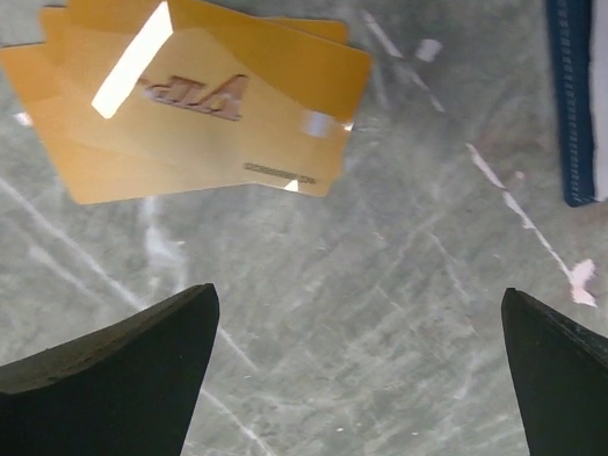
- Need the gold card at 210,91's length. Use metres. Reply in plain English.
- Around 0.086 meters, longest side.
